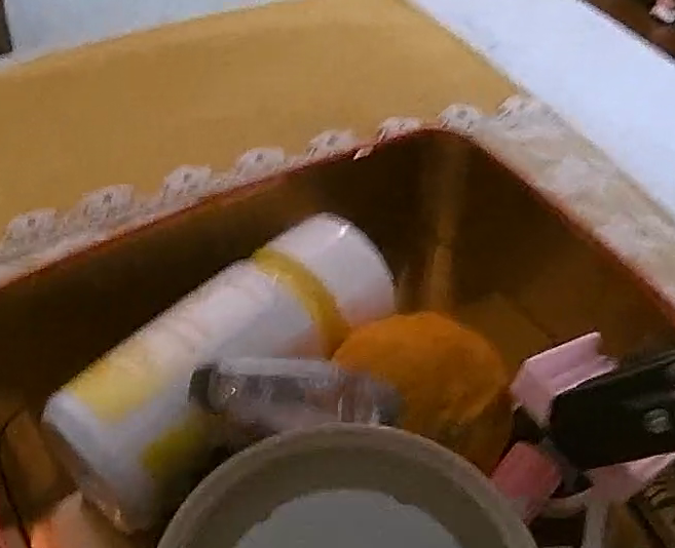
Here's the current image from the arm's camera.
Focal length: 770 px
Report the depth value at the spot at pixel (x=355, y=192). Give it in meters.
0.263 meters or so.
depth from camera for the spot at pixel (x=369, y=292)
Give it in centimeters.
Estimated at 22.7 centimeters.
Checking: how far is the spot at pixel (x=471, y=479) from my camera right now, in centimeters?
Somewhere near 12.7 centimeters.
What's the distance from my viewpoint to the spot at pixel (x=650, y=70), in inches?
The camera is 17.3 inches from the spot at pixel (x=650, y=70).
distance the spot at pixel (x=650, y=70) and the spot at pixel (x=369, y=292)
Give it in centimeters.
About 31.2 centimeters apart.
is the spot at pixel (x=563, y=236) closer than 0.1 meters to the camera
no
